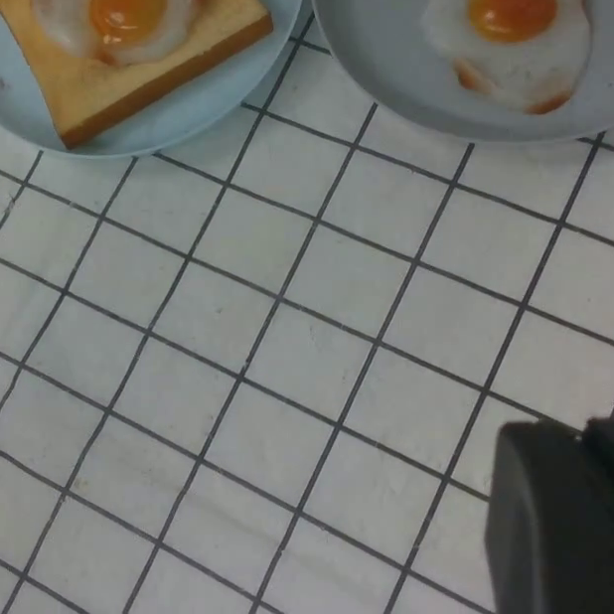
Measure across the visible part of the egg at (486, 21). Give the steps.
True size ≈ 7.4 cm
Endpoints: (425, 10), (590, 42)
Size in pixels = √((590 − 425)² + (42 − 10)²) = 168 px
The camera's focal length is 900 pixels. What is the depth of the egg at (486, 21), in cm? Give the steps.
Depth = focal length × true size ÷ size in pixels = 900 × 7.4 ÷ 168 = 39.6 cm
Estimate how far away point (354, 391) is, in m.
0.390
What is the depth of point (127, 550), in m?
0.393
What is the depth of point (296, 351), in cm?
40.1
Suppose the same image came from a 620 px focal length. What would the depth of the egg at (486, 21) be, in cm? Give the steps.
Depth = focal length × true size ÷ size in pixels = 620 × 7.4 ÷ 168 = 27.3 cm
